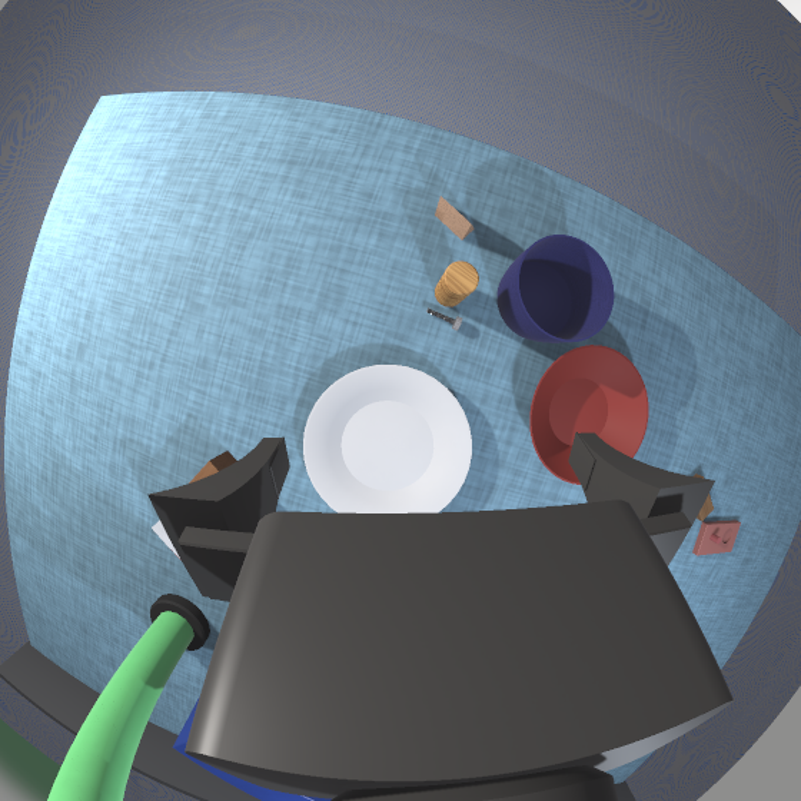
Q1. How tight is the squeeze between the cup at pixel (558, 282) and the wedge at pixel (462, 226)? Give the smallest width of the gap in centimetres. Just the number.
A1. 5.3

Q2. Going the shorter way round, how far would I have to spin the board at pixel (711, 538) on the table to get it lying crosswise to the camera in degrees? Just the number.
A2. 8

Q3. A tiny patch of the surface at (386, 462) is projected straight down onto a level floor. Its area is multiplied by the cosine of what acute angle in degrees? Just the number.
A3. 0

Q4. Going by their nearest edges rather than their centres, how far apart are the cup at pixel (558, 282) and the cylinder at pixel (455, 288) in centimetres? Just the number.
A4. 3.2

